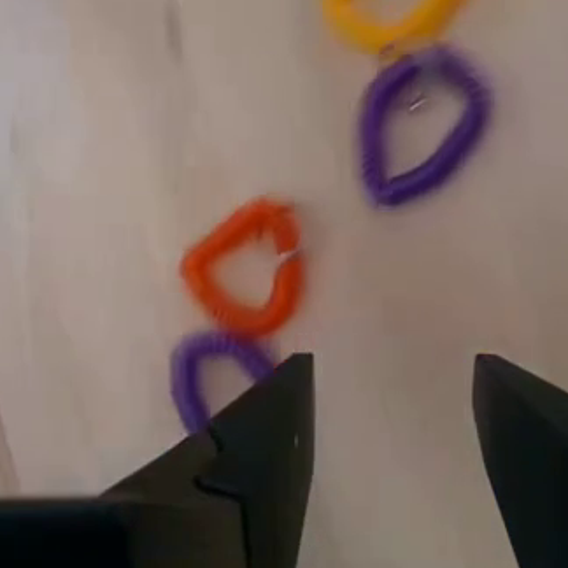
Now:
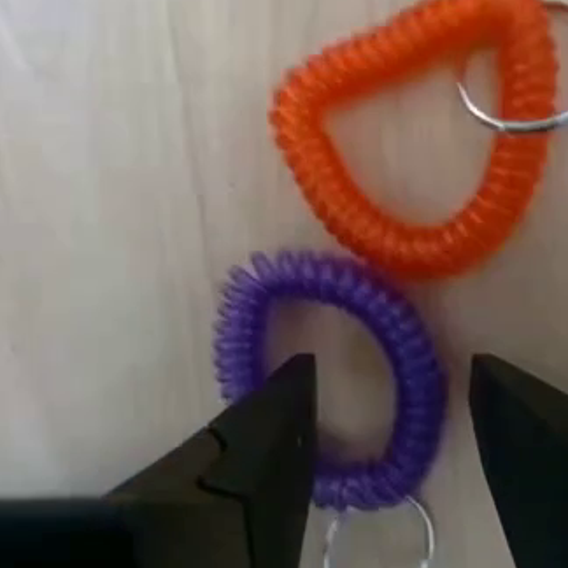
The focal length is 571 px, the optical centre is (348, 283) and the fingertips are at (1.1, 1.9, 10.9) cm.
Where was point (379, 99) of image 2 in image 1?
[226, 256]
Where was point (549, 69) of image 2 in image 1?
[290, 229]
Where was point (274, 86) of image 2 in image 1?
[180, 262]
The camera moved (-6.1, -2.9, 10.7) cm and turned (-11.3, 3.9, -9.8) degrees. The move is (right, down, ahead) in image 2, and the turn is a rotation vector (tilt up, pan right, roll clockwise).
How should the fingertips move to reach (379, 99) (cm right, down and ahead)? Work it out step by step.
In image 1: (226, 256)
Lens distortion: small
With the camera's turn undone = (226, 256) rotated by (11.3, -3.9, 9.8) degrees = (197, 114)
Shift in x = 197 - 379 = -182 px
Pixels from centre = 197 - 348 = -151 px
Depth = (focal length * move right - pixels from centre * move ahead) / shift = (571 * (-6.1) - (-151) * 10.7) / (-182) = (-3483.1 - (-1615.7)) / (-182) = -1867.4 / (-182) = 10.3 cm
Right of the camera = (x - centre x) * depth / focal length = (379 - 348) * 10.3 / 571 = 0.6 cm
Down from the camera = (y - centre y) * depth / focal length = (99 - 283) * 10.3 / 571 = -3.3 cm
From the fingertips = (right, down, depth) - fingertips = (0.6, -3.3, 10.3) - (1.1, 1.9, 10.9) = (-0.5, -5.2, -0.6) cm
Between the fingers? no
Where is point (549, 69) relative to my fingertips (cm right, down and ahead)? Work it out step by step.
In image 1: (290, 229)
Lens distortion: small
With the camera's turn undone = (290, 229) rotated by (11.3, -3.9, 9.8) degrees = (268, 98)
Shift in x = 268 - 549 = -281 px
Pixels from centre = 268 - 348 = -80 px
Depth = (focal length * move right - pixels from centre * move ahead) / shift = (571 * (-6.1) - (-80) * 10.7) / (-281) = (-3483.1 - (-856)) / (-281) = -2627.1 / (-281) = 9.3 cm
Right of the camera = (x - centre x) * depth / focal length = (549 - 348) * 9.3 / 571 = 3.3 cm
Down from the camera = (y - centre y) * depth / focal length = (69 - 283) * 9.3 / 571 = -3.5 cm
From the fingertips = (right, down, depth) - fingertips = (3.3, -3.5, 9.3) - (1.1, 1.9, 10.9) = (2.2, -5.4, -1.6) cm
Between the fingers? no
